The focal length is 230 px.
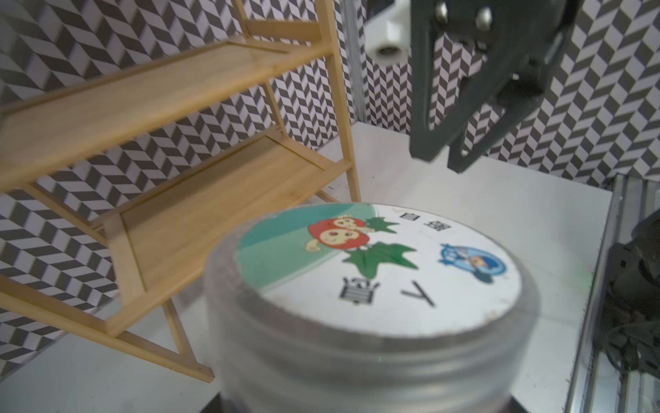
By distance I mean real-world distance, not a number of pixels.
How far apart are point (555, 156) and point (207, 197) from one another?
2.362 ft

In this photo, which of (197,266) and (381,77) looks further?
(381,77)

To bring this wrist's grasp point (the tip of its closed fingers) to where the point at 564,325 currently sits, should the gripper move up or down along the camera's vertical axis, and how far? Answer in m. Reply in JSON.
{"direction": "down", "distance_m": 0.089}

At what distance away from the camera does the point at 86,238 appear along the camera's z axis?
0.425 m

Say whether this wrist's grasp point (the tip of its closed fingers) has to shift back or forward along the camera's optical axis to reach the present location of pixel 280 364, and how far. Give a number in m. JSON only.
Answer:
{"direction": "back", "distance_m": 0.055}

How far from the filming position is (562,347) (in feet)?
1.036

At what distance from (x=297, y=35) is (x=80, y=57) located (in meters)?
0.368

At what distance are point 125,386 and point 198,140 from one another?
17.08 inches

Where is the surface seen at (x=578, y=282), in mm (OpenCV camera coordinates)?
(365, 90, 366)

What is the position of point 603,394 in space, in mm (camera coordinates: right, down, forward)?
(311, 198, 279)

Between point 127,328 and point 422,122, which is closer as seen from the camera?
point 422,122

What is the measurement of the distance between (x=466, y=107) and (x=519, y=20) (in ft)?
0.117

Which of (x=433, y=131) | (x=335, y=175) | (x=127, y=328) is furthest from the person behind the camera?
(x=335, y=175)

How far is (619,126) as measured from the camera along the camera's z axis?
449 millimetres

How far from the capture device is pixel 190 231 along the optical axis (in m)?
0.296

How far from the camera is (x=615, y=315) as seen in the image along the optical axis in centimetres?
31.9

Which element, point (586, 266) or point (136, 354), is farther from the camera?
point (586, 266)

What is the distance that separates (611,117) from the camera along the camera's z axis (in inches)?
17.63

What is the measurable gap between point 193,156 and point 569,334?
740 millimetres

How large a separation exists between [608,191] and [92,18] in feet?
3.262

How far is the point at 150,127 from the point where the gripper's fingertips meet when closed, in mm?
213

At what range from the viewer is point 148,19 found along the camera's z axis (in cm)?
40.1

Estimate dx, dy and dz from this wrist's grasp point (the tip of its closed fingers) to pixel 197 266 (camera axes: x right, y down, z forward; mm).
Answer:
(-165, -4, 156)

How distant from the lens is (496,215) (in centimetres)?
46.6

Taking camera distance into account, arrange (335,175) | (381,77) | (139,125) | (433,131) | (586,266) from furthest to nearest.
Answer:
1. (381,77)
2. (586,266)
3. (335,175)
4. (139,125)
5. (433,131)

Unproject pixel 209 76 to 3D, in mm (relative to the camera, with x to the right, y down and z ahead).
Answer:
(-136, -133, 226)

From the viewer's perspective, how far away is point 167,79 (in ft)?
0.771
